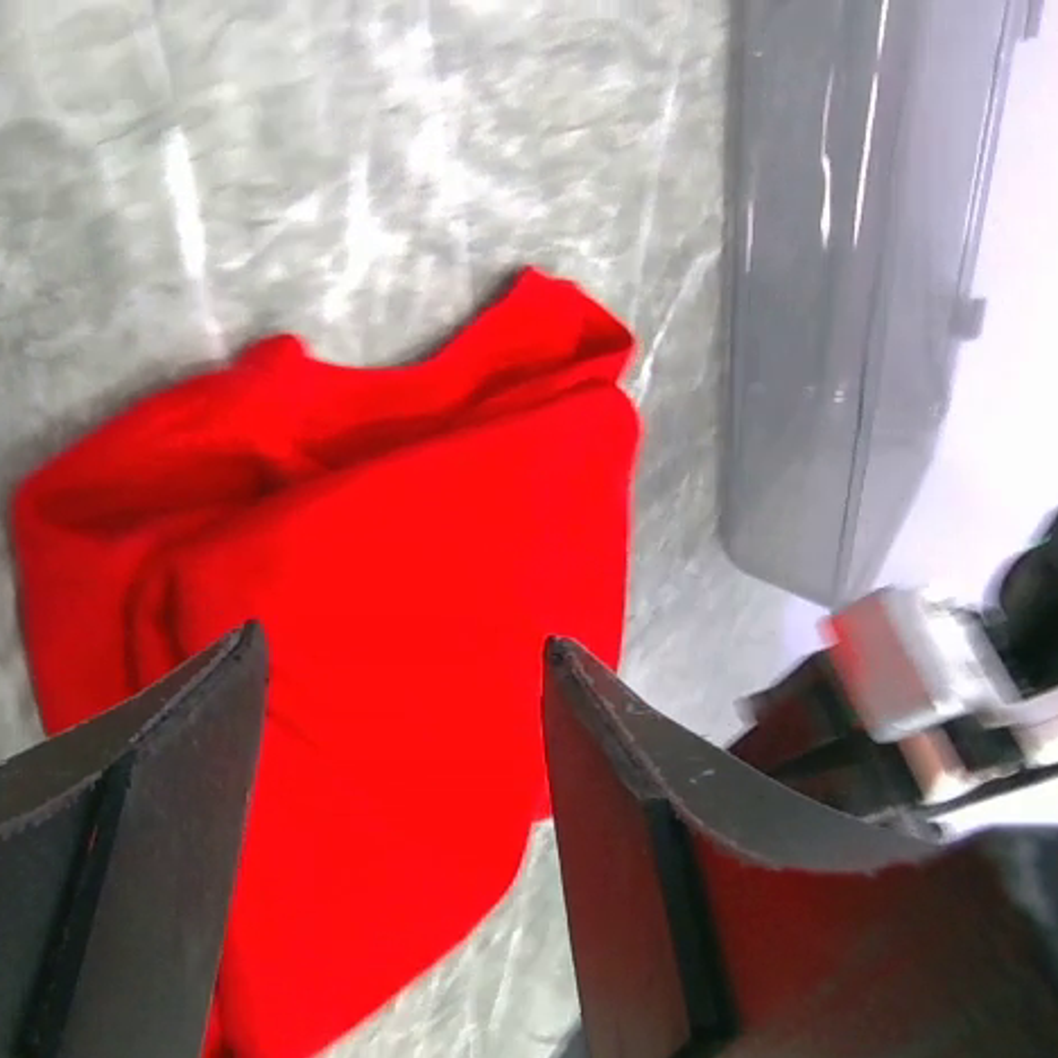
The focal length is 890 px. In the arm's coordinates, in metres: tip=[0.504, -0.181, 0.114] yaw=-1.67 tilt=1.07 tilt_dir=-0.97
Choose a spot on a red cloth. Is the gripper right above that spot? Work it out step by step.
Red cloth: pixel (412, 521)
Going straight down, the gripper lands at: (135, 572)
Error right in the image ≈ 0.083 m
Error up in the image ≈ -0.002 m
Image right, in the arm's axes = (cos(yaw), sin(yaw)) = (cos(-1.67), sin(-1.67)) = (-0.099, -0.995)
Image up, in the arm's axes = (-sin(yaw), cos(yaw)) = (0.995, -0.099)
Move = error right × image right + error up × image up = 0.083 × (-0.099, -0.995) + (-0.002) × (0.995, -0.099) = (-0.010, -0.082) m
Goal = tip + move = (0.504, -0.181) + (-0.010, -0.082) = (0.494, -0.263) m
Length of the move = √((-0.010)² + (-0.082)²) = 0.083 m
Lined up (within 0.02 m)? 0.083 ≥ 0.02, so no
